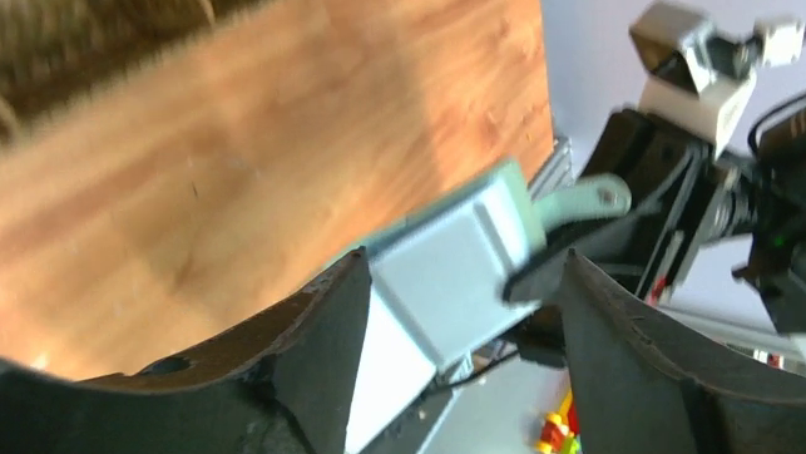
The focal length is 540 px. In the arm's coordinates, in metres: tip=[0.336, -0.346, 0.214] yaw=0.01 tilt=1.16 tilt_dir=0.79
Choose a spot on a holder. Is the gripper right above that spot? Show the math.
Holder: pixel (431, 267)
Spot straight below the gripper: (95, 185)
Error right in the image ≈ 0.076 m
Error up in the image ≈ -0.035 m
Image right, in the arm's axes = (cos(yaw), sin(yaw)) = (cos(0.01), sin(0.01)) = (1.000, 0.010)
Image up, in the arm's axes = (-sin(yaw), cos(yaw)) = (-0.010, 1.000)
Move = error right × image right + error up × image up = 0.076 × (1.000, 0.010) + (-0.035) × (-0.010, 1.000) = (0.076, -0.034) m
Target = tip + move = (0.336, -0.346) + (0.076, -0.034) = (0.412, -0.380) m
Distance to move = √(0.076² + (-0.034)²) = 0.083 m
Lined up (within 0.02 m)? 0.083 ≥ 0.02, so no
